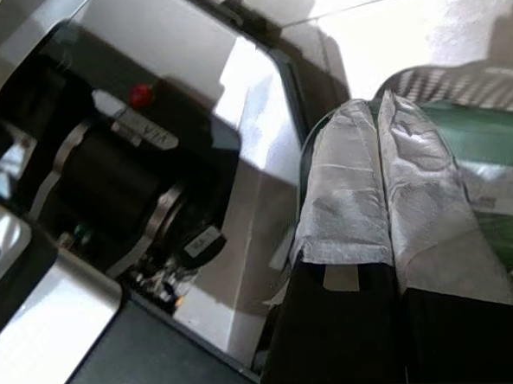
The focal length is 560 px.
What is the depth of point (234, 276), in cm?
65.8
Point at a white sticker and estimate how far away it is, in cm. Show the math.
Position in the image: (502, 186)
Endpoints: (494, 212), (500, 165)
Size in pixels = √((500 - 494)² + (212 - 165)²) = 47 px
Physical size ≈ 7.1 cm
Distance = focal length × physical size / size in pixels = 560 × 7.1 / 47 = 84.6 cm
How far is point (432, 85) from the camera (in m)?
0.82
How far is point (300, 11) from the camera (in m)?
0.84
